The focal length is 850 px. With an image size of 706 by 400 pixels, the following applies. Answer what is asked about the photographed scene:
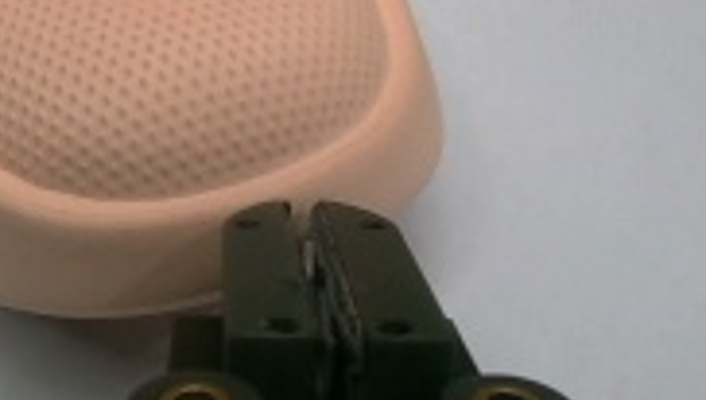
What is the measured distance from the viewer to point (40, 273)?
9.8cm

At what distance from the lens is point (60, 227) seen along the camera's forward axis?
9.7 centimetres

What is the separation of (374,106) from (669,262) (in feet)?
0.210

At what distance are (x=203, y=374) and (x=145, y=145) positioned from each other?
39 mm

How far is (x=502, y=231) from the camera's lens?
151 mm

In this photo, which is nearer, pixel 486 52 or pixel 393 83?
pixel 393 83

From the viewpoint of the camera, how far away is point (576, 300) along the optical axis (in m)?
0.144

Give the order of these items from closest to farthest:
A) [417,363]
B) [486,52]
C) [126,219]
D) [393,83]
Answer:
[417,363]
[126,219]
[393,83]
[486,52]

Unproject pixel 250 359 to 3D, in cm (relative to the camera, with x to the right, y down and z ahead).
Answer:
(-1.0, 1.5, 7.7)

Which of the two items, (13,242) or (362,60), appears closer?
(13,242)

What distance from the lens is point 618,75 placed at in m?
0.180

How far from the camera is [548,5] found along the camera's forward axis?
0.191 meters

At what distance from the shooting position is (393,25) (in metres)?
0.134

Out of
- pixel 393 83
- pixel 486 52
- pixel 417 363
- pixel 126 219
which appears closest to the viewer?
pixel 417 363

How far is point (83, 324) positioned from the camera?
0.125 m

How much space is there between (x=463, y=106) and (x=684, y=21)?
58 mm

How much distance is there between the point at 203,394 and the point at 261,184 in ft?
0.128

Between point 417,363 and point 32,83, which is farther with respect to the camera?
point 32,83

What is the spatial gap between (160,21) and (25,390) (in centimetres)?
5.8

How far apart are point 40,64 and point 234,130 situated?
0.089 feet

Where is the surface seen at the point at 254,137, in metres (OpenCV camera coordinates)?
(-0.013, -0.008, 0.112)

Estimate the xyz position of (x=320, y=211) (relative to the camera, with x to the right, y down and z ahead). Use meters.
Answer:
(-0.004, 0.002, 0.103)

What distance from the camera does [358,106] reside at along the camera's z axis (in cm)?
12.0
